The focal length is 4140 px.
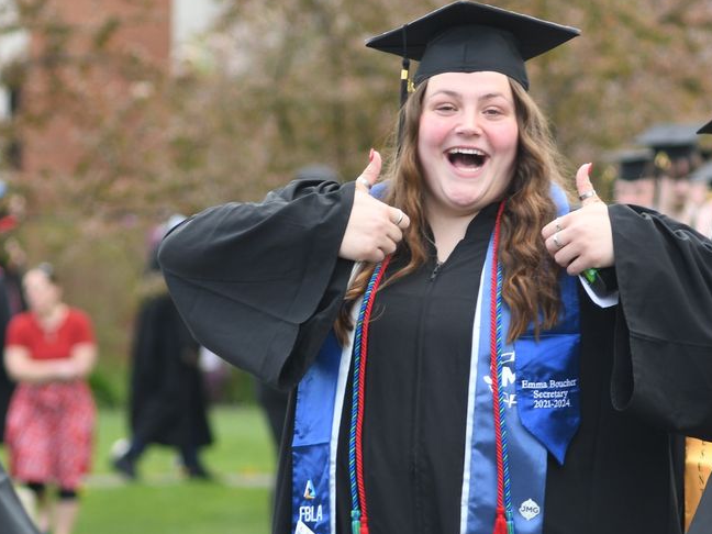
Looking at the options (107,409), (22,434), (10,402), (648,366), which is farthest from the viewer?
(107,409)

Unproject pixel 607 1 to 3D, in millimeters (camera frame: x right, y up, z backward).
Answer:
(1698, 1795, -28016)

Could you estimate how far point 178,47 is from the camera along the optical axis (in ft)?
142

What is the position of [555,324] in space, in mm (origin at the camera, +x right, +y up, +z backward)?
(457, -132, -9504)

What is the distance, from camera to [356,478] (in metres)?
9.45

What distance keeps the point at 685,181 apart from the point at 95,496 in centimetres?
1510

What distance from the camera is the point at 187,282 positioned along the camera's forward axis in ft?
32.4

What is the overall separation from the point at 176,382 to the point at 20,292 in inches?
94.9

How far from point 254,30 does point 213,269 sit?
23.7 m

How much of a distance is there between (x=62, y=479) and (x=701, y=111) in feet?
20.4

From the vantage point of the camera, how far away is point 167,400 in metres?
35.0

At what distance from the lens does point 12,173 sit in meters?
27.5

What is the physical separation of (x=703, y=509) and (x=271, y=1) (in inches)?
810

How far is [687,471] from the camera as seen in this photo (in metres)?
10.5

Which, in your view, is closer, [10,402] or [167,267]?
[167,267]

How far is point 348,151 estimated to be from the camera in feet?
94.3

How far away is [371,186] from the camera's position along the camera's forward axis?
397 inches

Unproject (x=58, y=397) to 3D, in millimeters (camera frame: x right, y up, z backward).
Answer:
(-1968, -862, -27459)

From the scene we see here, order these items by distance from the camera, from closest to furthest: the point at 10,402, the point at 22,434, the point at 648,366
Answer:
the point at 648,366 → the point at 22,434 → the point at 10,402

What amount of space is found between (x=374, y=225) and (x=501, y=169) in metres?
0.38

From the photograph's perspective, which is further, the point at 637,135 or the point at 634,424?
the point at 637,135

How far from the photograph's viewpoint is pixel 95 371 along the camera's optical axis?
169 feet

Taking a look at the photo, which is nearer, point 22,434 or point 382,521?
point 382,521
